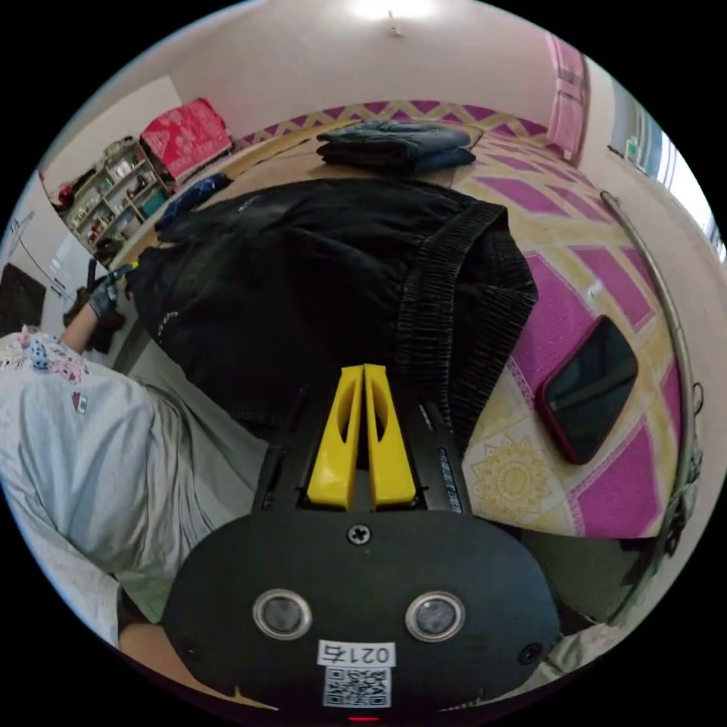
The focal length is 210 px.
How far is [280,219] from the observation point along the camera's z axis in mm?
302

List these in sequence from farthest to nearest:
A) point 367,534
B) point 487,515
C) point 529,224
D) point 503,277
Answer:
point 529,224 → point 503,277 → point 487,515 → point 367,534

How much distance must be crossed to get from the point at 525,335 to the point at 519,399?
0.071m

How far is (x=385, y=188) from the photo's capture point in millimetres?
296

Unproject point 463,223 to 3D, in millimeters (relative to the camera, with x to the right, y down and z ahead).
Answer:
(122, -185, 216)

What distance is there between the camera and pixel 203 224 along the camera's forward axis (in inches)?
16.36

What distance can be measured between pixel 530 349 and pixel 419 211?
0.752 feet

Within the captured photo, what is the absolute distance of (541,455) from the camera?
141 mm

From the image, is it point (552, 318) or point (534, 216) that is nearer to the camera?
point (552, 318)

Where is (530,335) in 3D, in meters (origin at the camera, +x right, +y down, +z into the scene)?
(0.169, -0.037, 0.183)

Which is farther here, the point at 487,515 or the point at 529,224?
the point at 529,224

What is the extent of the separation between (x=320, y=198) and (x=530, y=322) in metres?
0.390

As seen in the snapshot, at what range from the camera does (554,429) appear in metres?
0.139

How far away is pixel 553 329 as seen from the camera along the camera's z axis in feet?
0.591

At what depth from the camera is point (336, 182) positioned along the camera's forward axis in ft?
1.127

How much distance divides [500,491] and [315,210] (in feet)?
1.434

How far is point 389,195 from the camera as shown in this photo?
0.923 feet

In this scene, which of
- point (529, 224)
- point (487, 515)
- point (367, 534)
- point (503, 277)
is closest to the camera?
point (367, 534)

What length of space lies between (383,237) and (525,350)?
7.85 inches

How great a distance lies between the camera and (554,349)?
0.172 metres

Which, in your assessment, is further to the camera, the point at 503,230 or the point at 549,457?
the point at 503,230

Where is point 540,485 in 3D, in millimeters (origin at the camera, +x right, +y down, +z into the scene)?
(149, 99, 132)

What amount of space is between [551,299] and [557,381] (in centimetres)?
11.8
